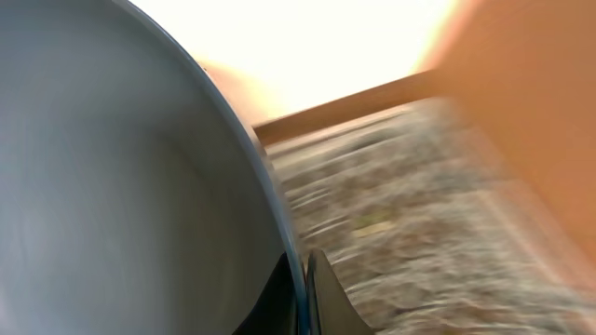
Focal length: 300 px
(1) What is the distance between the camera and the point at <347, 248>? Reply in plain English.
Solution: Depth: 44.1 cm.
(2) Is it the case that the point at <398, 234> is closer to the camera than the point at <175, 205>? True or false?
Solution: False
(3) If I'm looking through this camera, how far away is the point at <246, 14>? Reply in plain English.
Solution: About 35.2 cm.
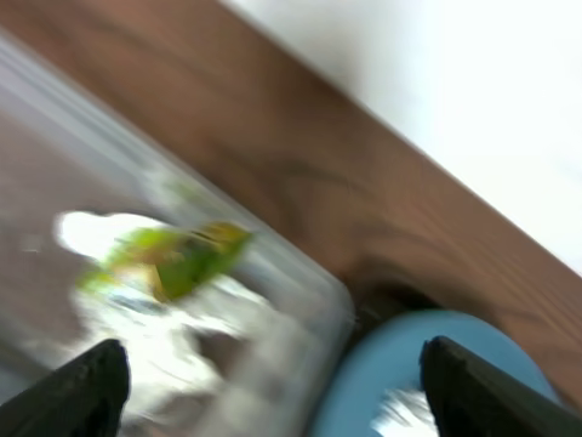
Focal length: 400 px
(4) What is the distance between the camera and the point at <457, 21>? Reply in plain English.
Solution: Depth: 24.2 cm.
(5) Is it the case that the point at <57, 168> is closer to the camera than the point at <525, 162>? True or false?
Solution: True
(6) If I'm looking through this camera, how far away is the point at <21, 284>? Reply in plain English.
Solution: About 22.9 cm.
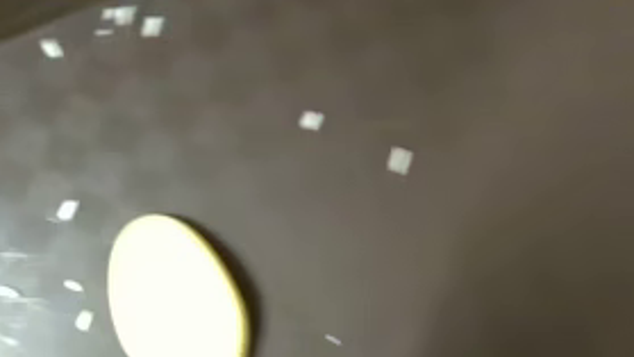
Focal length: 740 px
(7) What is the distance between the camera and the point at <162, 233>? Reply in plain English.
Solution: Depth: 21.1 cm.
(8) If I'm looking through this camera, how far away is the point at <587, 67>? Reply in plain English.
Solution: About 22.0 cm.
